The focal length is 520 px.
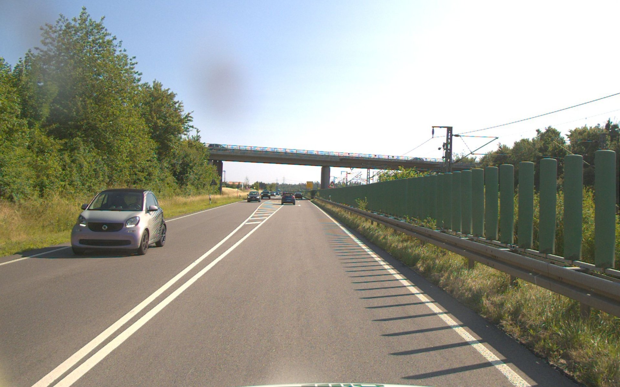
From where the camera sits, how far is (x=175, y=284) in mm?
8710

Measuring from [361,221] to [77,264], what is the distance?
16.1 meters

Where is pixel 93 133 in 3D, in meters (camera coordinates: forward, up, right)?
(29.53, 3.08, -12.55)

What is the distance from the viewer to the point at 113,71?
92.8 ft

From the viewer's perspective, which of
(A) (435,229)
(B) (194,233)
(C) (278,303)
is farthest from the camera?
(B) (194,233)

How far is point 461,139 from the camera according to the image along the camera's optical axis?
4403cm

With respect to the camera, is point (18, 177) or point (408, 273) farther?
point (18, 177)

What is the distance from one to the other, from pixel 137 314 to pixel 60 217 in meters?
17.1

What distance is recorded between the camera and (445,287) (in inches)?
352

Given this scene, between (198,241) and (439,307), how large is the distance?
10468 mm

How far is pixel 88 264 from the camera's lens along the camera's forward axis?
10975 mm

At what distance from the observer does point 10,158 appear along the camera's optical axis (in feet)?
63.0

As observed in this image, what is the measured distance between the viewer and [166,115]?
43.9 m

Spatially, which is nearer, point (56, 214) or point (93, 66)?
point (56, 214)

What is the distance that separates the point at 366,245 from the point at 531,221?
333 inches

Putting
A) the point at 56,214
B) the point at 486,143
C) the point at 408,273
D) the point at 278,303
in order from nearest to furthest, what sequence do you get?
1. the point at 278,303
2. the point at 408,273
3. the point at 56,214
4. the point at 486,143

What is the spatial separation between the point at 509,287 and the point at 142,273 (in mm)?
6469

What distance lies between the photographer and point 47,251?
13280mm

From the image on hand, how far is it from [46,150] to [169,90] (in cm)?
2177

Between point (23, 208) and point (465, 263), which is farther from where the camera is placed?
point (23, 208)

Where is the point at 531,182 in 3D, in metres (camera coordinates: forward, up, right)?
(7.54, 0.11, 3.13)

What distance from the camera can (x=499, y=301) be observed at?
7190mm

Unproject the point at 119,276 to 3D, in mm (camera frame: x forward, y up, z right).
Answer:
(9472, -1501, -3545)
